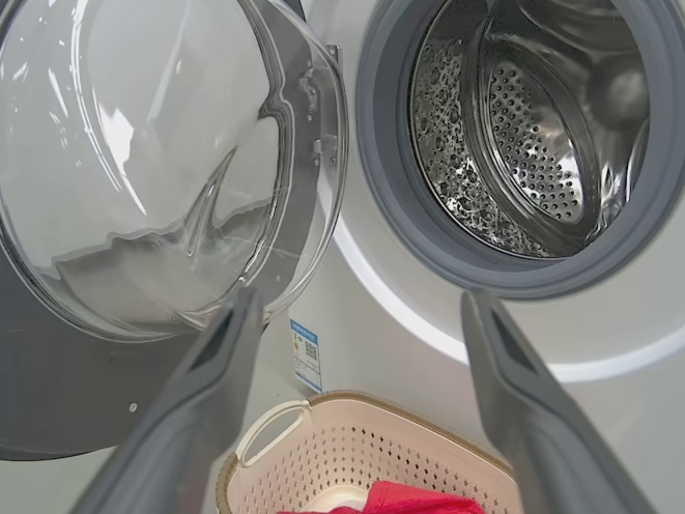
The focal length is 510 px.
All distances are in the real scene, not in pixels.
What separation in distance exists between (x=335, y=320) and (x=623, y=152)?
454mm

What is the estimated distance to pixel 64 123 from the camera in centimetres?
27.0

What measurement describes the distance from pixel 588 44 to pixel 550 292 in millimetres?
422

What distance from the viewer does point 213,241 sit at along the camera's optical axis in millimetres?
336

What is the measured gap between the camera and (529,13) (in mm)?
763

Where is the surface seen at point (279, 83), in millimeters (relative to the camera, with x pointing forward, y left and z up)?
(371, 45, 123)

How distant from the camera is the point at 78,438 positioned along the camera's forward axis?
1.086 ft

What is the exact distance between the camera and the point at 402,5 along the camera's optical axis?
482mm

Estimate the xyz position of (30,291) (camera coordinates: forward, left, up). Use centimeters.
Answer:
(28.6, 17.6, -1.9)

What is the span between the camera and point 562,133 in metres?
0.774

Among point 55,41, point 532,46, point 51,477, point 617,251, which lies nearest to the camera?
point 55,41

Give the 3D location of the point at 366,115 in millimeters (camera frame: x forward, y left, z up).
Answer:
(551, -25, 150)

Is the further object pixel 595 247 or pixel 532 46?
pixel 532 46

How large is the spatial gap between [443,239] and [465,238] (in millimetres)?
24

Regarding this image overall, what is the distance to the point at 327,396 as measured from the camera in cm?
59.3

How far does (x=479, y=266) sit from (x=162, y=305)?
31.1cm

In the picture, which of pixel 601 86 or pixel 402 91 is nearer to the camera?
pixel 402 91

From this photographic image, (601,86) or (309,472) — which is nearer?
(309,472)

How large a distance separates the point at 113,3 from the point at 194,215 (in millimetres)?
121

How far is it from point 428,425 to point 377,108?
1.143ft

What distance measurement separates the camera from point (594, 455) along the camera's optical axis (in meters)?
0.069

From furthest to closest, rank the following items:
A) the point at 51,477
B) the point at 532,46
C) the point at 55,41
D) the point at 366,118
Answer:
the point at 532,46 → the point at 51,477 → the point at 366,118 → the point at 55,41

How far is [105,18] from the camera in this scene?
28.4cm
